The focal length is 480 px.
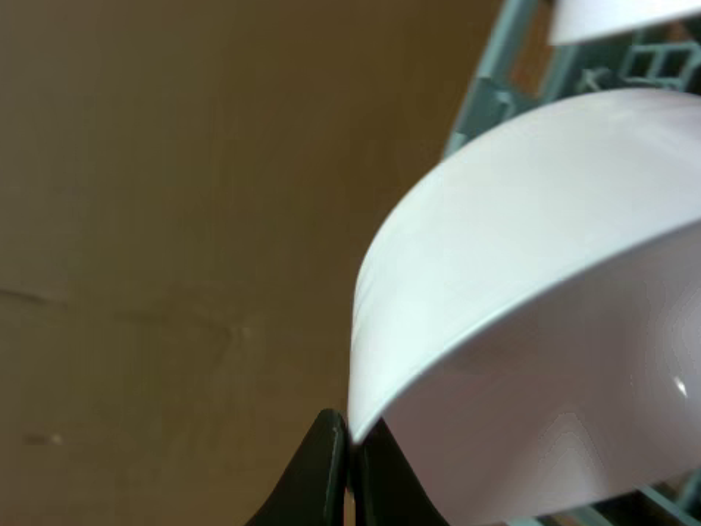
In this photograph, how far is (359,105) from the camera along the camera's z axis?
1.121 ft

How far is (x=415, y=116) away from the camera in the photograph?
0.365 meters

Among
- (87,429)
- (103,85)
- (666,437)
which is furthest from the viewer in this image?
(87,429)

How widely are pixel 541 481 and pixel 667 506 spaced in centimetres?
10.7

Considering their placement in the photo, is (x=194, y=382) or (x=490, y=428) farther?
(x=194, y=382)

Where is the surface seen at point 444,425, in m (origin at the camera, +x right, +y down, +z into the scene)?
(0.026, 0.045, 0.132)

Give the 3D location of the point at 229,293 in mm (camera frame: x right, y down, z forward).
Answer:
(-88, 22, 348)

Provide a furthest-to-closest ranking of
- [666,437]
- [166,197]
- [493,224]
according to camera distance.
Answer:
1. [166,197]
2. [666,437]
3. [493,224]

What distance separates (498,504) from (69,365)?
291 millimetres

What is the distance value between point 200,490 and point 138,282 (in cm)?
19.4

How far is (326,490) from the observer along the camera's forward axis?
0.063 metres

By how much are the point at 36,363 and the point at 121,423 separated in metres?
0.075

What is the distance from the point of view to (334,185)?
355 mm

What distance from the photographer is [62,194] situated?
0.279 metres

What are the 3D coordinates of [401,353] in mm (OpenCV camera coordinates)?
(8, 14, 74)

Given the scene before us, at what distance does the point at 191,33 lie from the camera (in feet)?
0.919

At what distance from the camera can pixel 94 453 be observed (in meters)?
0.343

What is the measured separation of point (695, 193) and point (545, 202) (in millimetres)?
19

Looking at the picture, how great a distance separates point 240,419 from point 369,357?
34.0cm

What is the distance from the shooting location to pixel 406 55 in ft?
1.129

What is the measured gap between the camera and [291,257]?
0.360 metres

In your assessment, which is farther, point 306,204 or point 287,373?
point 287,373

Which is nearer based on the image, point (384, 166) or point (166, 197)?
point (166, 197)
